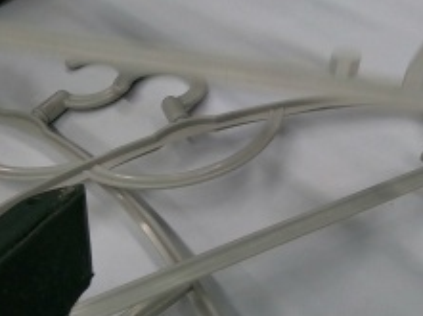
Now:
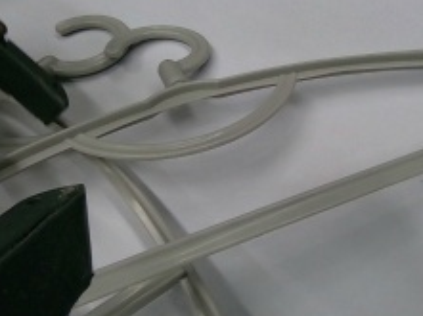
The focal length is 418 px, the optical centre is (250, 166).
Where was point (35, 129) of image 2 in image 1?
[54, 159]
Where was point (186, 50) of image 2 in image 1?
[186, 86]
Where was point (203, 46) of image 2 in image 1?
[201, 83]
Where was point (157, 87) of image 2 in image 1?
[162, 121]
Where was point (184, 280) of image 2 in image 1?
[190, 293]
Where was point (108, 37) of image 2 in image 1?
[113, 72]
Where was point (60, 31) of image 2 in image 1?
[69, 65]
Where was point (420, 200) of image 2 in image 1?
[390, 221]
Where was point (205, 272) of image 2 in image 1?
[209, 287]
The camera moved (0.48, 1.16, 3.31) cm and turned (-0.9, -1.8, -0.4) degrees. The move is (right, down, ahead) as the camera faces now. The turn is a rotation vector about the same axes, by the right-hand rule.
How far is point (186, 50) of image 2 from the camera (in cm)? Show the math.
Same point in image 1: (186, 86)
Lens distortion: small
Without the rotation = (186, 86) rotated by (0.9, 1.8, 0.4) degrees = (200, 79)
Shift in y = 79 - 50 = 29 px
Pixels from centre = 79 - 166 = -87 px
Depth = (focal length × move down - pixels from centre × move ahead) / shift = (418 × 1.16 - (-87) × 3.31) / 29 = (484.88 - (-287.97)) / 29 = 772.85 / 29 = 26.7 cm
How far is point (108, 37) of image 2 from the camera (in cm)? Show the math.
Same point in image 1: (113, 72)
Lens distortion: small
Without the rotation = (113, 72) rotated by (0.9, 1.8, 0.4) degrees = (128, 65)
Shift in y = 65 - 37 = 28 px
Pixels from centre = 65 - 166 = -101 px
Depth = (focal length × move down - pixels from centre × move ahead) / shift = (418 × 1.16 - (-101) × 3.31) / 28 = (484.88 - (-334.31)) / 28 = 819.19 / 28 = 29.3 cm
